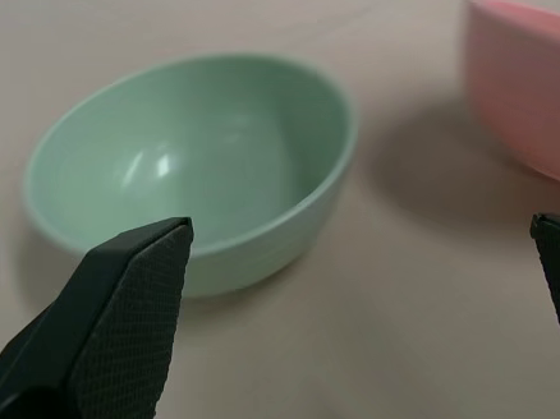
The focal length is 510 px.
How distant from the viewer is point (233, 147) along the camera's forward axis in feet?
0.894

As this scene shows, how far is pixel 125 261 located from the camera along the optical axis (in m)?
0.075

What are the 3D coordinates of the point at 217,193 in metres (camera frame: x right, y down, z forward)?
(-0.031, -0.008, 0.258)

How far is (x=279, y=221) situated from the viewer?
17.9 cm

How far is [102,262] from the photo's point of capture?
7.6cm

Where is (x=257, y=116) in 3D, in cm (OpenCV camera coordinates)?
(-1.1, -4.9, 26.5)

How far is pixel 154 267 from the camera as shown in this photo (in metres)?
0.083

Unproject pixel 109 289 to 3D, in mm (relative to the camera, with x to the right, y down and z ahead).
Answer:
(-23, 11, 69)

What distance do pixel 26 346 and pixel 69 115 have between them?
201 mm

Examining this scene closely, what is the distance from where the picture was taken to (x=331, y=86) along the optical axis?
0.226m

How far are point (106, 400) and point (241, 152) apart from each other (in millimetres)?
211

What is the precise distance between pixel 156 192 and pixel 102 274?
19.7cm

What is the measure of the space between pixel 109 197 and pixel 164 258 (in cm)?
17.4

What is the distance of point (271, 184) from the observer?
25.2 cm

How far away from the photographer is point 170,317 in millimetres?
91

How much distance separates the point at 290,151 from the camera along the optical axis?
0.251 m
